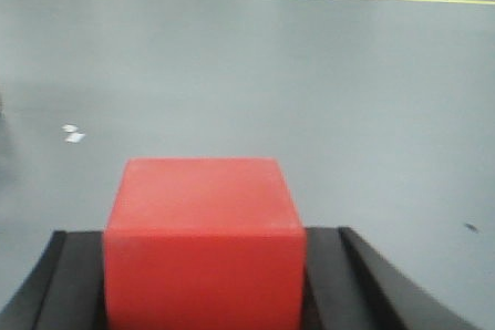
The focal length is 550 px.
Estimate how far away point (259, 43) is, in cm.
280.9
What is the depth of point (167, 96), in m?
2.35
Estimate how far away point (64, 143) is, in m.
2.06
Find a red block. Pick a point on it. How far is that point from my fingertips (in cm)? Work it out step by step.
Where the fingertips would meet: at (200, 255), depth ~ 12.0 cm
Red block: at (206, 236), depth ~ 9.0 cm
Ahead = object depth - fingertip depth = 9.0 - 12.0 = -3.0 cm
Right of the fingertips ~ 0.1 cm
Down from the fingertips ~ -1.1 cm
Distance = sqrt(ahead**2 + right**2 + down**2) = sqrt((-3.0)**2 + 0.1**2 + (-1.1)**2) = 3.2 cm
